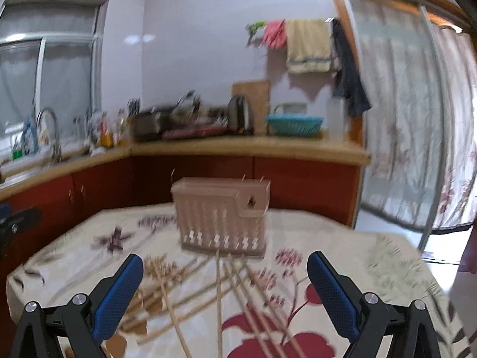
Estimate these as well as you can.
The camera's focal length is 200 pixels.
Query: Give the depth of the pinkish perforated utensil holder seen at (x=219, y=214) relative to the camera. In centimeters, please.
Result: Its depth is about 36.8 cm.
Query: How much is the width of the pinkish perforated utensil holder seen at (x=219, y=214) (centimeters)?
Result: I'd put it at 17.4 cm.
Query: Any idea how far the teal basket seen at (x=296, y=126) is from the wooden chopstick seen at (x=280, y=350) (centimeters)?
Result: It's about 87.9 cm.
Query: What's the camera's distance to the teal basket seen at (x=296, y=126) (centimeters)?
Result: Estimated at 85.1 cm.
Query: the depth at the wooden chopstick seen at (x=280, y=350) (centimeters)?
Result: The camera is 19.7 cm from the wooden chopstick seen at (x=280, y=350).
